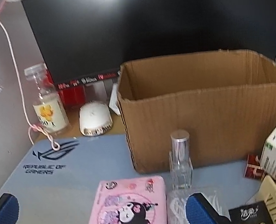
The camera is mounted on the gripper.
Which is more close to camera, the point at x=152, y=36 or the point at x=239, y=200?
The point at x=239, y=200.

What is the true 3D distance from the point at x=196, y=72 to the cardboard box near x=205, y=118? Roughly is fine. Spell it out.
Sixteen centimetres.

I'm wondering how far the point at x=195, y=142 is from the point at x=110, y=107. Roughly is fine. Spell it out.
Twenty-three centimetres.

Is the point at x=243, y=82 or is the cardboard box near x=205, y=118 the farther one from the camera?
The point at x=243, y=82.

i need the depth for the point at x=110, y=107
Roughly is fine. Spell it out.
Forty centimetres.

Has the point at x=195, y=142 got more than 29 centimetres of space between it and the camera? (Y/N)
N.

